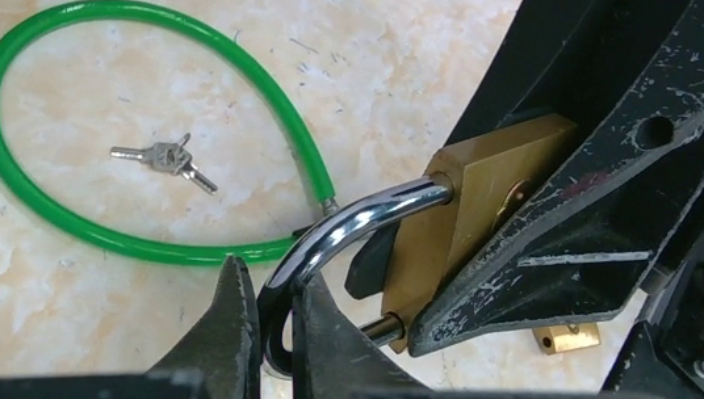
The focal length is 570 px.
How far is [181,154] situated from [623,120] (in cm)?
26.3

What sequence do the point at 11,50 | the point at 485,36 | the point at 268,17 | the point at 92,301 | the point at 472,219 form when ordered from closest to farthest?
1. the point at 472,219
2. the point at 92,301
3. the point at 11,50
4. the point at 268,17
5. the point at 485,36

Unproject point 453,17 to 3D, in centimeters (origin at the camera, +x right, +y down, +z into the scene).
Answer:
(9.3, -17.0, 54.4)

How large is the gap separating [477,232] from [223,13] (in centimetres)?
33.5

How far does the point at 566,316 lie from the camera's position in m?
0.18

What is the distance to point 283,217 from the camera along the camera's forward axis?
1.196 ft

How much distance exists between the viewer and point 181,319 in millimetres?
305

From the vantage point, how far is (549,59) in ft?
0.55

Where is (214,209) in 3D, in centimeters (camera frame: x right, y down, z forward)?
(-8.5, 0.6, 34.5)

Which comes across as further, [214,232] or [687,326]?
[687,326]

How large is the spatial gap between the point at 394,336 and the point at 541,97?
82 mm

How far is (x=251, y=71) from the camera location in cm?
39.8

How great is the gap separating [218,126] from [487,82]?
238 mm

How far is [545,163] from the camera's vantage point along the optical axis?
0.16m

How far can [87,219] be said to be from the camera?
11.65 inches

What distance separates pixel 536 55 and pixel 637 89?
30mm

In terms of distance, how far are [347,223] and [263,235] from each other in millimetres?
233

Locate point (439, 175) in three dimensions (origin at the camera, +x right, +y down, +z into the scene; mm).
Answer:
(20, -6, 140)

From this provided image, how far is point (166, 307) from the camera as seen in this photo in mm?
304

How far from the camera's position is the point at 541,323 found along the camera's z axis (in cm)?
17.9

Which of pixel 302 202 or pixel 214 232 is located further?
pixel 302 202

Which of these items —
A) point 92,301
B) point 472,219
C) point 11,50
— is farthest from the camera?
point 11,50

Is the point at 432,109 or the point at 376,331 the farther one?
the point at 432,109
